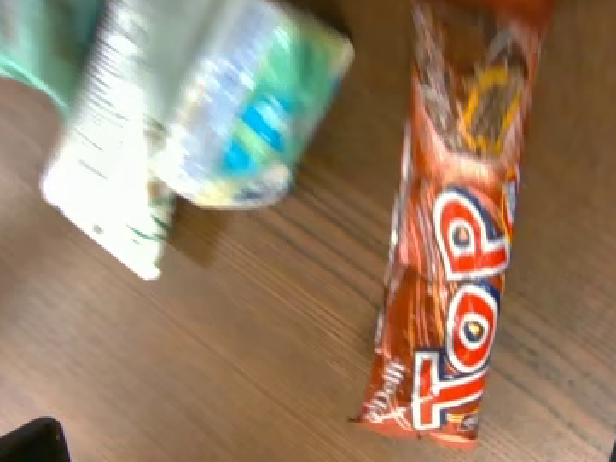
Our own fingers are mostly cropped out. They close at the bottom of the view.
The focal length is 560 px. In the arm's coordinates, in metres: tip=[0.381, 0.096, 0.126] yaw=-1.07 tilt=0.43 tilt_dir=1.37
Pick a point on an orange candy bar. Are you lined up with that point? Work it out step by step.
Orange candy bar: pixel (463, 268)
Where the gripper would land: (443, 300)
Error right in the image ≈ 0.007 m
Error up in the image ≈ 0.013 m
Image right, in the arm's axes = (cos(yaw), sin(yaw)) = (cos(-1.07), sin(-1.07)) = (0.480, -0.877)
Image up, in the arm's axes = (-sin(yaw), cos(yaw)) = (0.877, 0.480)
Move = error right · image right + error up · image up = 0.007 · (0.480, -0.877) + 0.013 · (0.877, 0.480) = (0.015, 0.000) m
New position = tip + move = (0.381, 0.096) + (0.015, 0.000) = (0.396, 0.096) m
Distance to move = √(0.015² + 0.000²) = 0.015 m
Lined up (within 0.02 m)? 0.015 < 0.02, so yes
